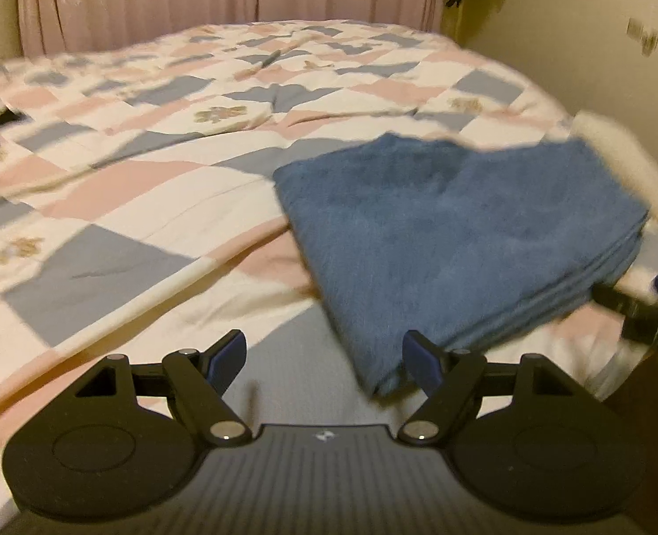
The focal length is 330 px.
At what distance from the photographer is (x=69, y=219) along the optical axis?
27.2cm

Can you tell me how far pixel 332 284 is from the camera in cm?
22.4

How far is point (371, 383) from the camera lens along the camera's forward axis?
177 millimetres

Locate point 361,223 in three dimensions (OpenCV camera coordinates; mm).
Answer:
(26, -36, 266)

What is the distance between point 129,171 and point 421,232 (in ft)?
1.09

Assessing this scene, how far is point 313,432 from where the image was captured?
0.06 m

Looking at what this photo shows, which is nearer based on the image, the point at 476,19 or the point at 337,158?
the point at 337,158

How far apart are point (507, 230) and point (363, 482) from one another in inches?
11.67

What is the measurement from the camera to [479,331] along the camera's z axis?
0.19 metres

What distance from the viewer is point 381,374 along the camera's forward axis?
0.17 meters

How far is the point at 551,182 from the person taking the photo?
33.5cm

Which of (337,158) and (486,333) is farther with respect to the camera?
(337,158)

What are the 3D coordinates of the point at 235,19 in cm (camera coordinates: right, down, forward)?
(-51.9, -137.5, 139.8)

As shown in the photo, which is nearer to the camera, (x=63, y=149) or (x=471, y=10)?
(x=63, y=149)

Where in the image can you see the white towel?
(619,168)

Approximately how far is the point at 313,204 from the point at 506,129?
17.88 inches

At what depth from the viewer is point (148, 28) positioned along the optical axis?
1266 mm
